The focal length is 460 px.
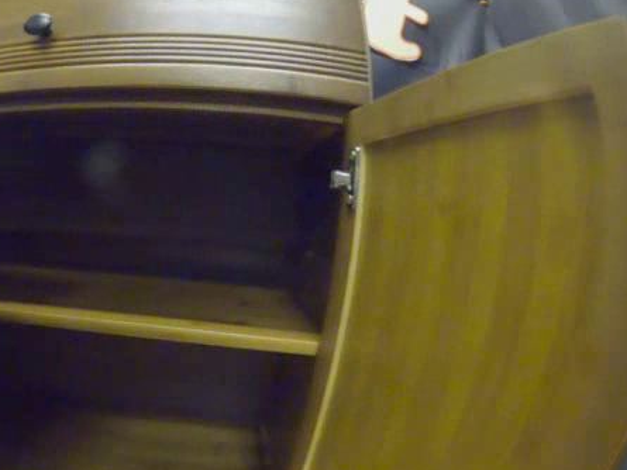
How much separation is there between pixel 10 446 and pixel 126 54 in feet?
2.083

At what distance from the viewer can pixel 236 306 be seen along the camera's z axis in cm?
48.3

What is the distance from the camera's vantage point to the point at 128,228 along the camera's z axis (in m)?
0.636

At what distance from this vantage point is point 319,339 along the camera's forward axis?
0.386 metres

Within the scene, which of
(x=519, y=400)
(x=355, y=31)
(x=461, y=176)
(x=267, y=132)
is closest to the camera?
(x=519, y=400)

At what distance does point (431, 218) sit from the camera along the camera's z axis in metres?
0.250

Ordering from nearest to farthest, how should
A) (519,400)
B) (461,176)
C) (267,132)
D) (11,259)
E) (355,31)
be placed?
1. (519,400)
2. (461,176)
3. (355,31)
4. (267,132)
5. (11,259)

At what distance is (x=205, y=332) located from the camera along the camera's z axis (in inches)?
14.11

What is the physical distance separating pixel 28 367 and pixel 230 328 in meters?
0.528

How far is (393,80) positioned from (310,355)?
0.866 m

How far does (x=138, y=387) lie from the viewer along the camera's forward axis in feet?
2.267

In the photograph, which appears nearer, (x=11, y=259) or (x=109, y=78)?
(x=109, y=78)

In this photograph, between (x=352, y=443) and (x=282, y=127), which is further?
(x=282, y=127)

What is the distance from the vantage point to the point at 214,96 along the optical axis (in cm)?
35.1

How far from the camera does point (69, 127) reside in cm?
44.4

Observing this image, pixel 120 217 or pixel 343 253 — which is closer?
pixel 343 253

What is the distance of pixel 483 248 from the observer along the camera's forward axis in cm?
20.4

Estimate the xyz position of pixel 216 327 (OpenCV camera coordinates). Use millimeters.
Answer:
(-83, 90, 376)

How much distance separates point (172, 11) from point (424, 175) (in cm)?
26.1

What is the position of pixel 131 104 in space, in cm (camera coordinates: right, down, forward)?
(-13.8, -12.8, 34.1)

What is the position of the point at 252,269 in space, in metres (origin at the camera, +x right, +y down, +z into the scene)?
(-0.092, 0.060, 0.680)

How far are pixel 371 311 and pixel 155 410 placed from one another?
0.574 meters

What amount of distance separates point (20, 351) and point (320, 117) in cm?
67.1
